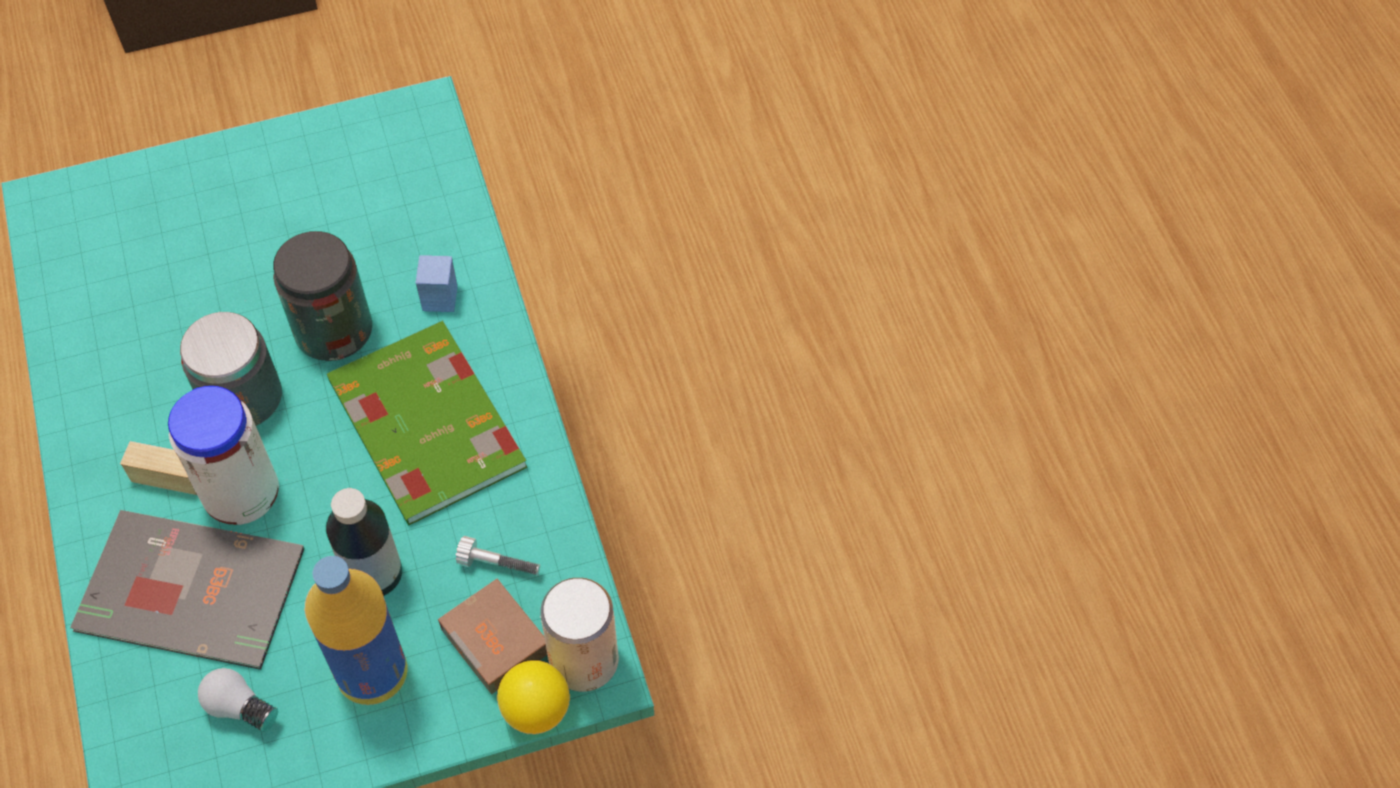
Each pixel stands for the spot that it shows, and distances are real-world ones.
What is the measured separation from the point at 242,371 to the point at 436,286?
0.748ft

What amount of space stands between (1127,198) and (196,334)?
158.7 cm

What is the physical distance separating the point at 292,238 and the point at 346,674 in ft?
1.519

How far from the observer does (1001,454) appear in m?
2.565

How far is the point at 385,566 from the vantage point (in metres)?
1.697

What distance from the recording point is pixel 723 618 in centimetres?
243.2

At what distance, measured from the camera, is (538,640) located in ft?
5.529

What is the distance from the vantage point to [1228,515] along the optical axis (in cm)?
251.3

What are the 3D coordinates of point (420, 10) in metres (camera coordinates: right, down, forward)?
(-0.475, -0.651, 3.011)

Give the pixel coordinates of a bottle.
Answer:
[355, 632]

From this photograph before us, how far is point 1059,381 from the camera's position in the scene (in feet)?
8.624

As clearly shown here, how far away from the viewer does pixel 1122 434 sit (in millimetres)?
2582

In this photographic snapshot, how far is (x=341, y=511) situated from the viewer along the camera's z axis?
5.320 ft

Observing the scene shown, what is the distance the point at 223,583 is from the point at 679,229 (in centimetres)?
120.9

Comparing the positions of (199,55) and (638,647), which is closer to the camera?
(638,647)

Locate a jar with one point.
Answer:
(223,455)

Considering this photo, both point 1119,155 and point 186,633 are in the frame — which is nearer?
point 186,633

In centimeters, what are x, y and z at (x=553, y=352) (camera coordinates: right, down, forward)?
(-21.9, -6.2, 265.6)

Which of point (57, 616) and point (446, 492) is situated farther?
point (57, 616)
